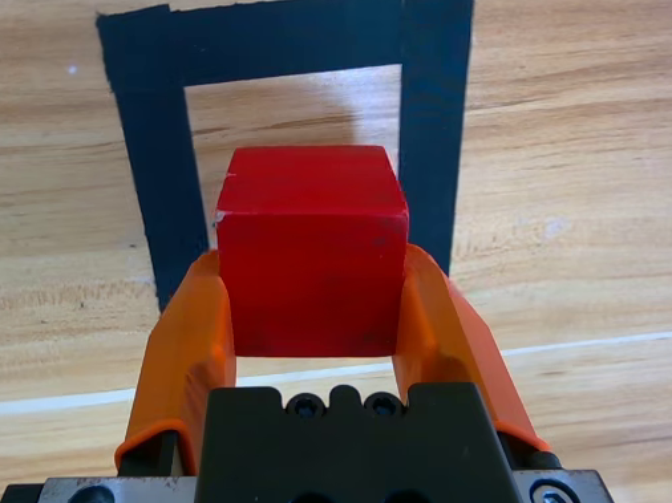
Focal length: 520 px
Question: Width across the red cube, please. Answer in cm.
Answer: 4.1 cm

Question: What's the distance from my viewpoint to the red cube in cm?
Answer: 11.0 cm

